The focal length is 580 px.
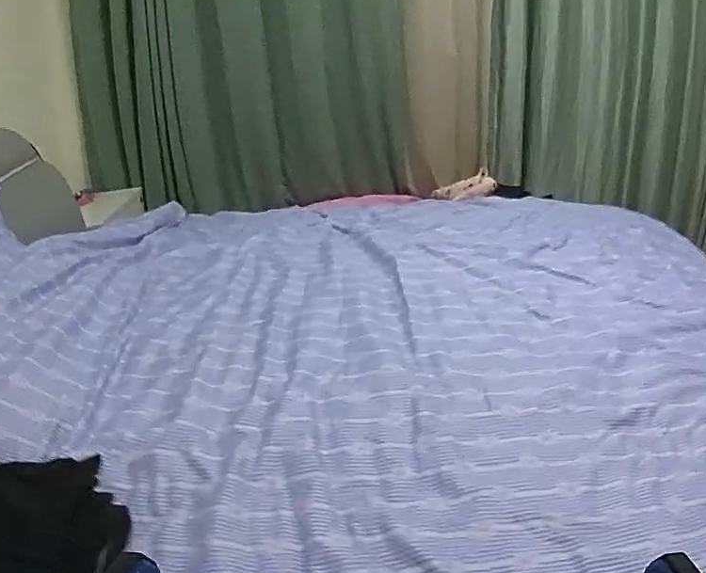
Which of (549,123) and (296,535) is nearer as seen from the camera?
(296,535)

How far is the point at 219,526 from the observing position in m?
0.646

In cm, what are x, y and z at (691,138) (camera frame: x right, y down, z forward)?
(155.5, -76.5, 234.5)

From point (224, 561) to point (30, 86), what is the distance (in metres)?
2.253

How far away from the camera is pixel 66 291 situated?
1.092m

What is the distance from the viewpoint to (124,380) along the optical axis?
3.025 feet

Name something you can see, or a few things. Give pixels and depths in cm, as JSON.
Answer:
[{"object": "striped sheet", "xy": [456, 460], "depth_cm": 72.0}]

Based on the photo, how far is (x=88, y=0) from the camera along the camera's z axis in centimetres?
214.3

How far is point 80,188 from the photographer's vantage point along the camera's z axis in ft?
8.118

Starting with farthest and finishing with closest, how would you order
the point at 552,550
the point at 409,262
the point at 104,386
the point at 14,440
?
the point at 409,262 → the point at 104,386 → the point at 14,440 → the point at 552,550

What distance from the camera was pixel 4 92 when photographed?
6.221 ft

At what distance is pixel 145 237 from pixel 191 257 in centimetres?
22.0

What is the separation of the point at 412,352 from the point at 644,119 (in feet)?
6.691

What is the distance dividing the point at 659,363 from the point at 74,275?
1.180 meters

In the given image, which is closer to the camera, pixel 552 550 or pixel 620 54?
pixel 552 550

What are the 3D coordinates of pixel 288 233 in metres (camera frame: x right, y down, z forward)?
(-0.169, -0.141, 1.520)

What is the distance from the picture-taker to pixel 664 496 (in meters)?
0.630

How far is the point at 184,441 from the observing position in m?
0.776
